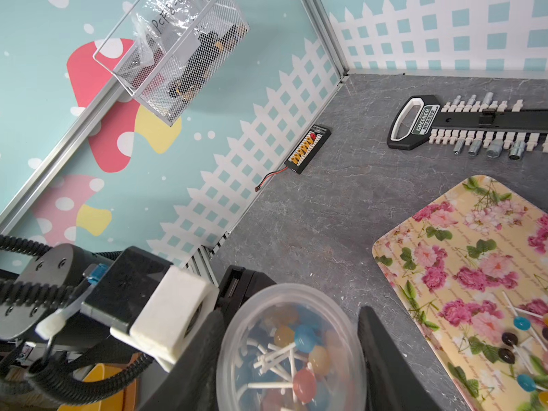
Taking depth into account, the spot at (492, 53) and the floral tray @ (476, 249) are 39.6 centimeters apart.
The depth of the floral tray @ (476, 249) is 34.7 centimeters.
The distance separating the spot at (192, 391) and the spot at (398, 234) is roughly 43.7 centimeters.
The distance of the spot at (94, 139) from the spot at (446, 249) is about 75.4 centimeters.
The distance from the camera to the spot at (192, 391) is 6.6 centimeters.
